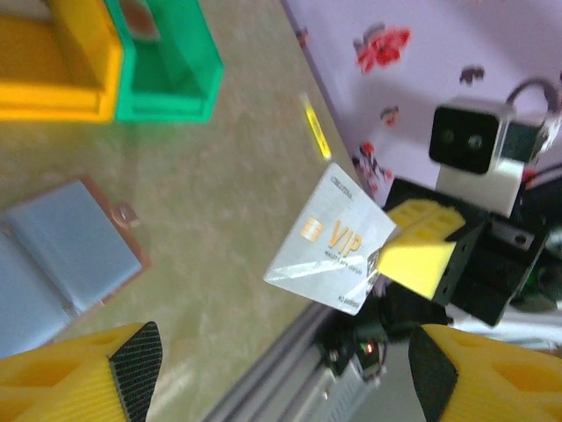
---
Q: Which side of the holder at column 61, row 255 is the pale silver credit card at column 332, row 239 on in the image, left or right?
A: right
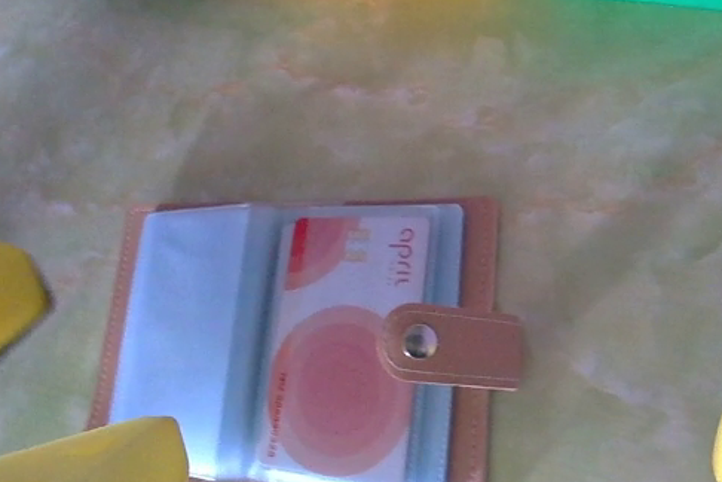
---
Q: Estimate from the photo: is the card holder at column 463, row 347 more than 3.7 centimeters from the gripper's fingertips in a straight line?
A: yes
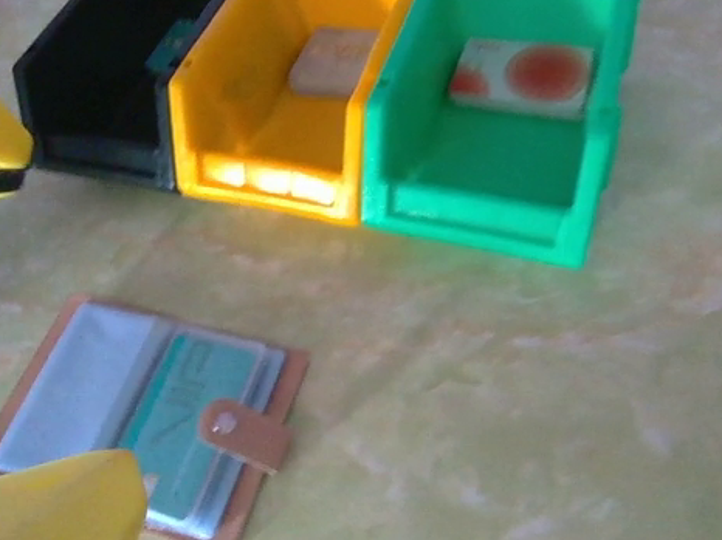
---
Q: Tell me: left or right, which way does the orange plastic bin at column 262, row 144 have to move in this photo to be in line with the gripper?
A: right
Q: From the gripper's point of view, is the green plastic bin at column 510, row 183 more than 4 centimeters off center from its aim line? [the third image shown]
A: yes
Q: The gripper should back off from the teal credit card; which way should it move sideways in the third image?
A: right
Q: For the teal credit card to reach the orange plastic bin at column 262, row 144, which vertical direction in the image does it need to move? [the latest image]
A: up
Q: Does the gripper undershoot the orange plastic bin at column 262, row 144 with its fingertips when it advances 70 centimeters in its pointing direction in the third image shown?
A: no
